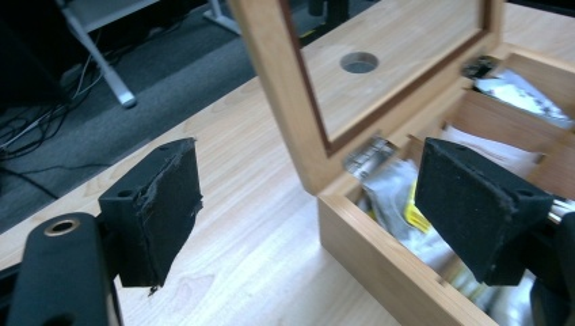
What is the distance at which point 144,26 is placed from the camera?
6.012ft

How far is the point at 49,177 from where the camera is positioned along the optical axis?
48.18 inches

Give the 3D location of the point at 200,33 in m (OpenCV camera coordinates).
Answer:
(-0.547, -0.812, 1.832)

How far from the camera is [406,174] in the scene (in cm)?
19.8

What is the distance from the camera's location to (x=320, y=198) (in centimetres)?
18.3

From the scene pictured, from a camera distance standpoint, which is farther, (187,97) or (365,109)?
(187,97)

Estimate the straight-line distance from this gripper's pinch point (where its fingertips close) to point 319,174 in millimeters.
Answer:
72

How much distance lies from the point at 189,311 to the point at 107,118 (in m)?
1.474

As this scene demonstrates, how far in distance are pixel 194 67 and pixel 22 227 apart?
1.470 m

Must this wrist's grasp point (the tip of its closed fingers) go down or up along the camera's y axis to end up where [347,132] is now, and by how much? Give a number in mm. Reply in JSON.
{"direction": "up", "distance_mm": 22}

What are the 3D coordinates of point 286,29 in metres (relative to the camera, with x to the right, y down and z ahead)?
(0.000, -0.063, 0.138)

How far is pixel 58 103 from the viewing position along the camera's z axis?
1.360m

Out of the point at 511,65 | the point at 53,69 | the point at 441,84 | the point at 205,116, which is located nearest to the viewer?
the point at 441,84

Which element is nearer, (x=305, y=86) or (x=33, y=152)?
(x=305, y=86)

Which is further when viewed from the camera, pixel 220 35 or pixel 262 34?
pixel 220 35

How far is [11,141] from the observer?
1371mm

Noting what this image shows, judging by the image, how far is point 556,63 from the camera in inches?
9.21

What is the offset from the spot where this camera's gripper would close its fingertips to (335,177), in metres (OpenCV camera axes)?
(0.021, 0.007, 0.080)

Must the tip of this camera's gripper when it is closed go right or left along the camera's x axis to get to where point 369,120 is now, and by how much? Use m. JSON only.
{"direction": "right", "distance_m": 0.046}

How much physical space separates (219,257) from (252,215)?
46 mm

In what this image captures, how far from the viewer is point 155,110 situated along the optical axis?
1417 mm

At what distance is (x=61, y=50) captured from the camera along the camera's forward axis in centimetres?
161.5

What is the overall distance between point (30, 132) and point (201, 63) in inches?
35.20

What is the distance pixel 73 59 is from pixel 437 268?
2093mm

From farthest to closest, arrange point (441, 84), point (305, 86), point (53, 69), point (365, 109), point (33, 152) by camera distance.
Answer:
point (53, 69), point (33, 152), point (441, 84), point (365, 109), point (305, 86)

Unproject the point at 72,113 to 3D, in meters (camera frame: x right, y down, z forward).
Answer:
(-1.083, -0.252, 1.471)

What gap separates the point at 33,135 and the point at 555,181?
185.0 cm
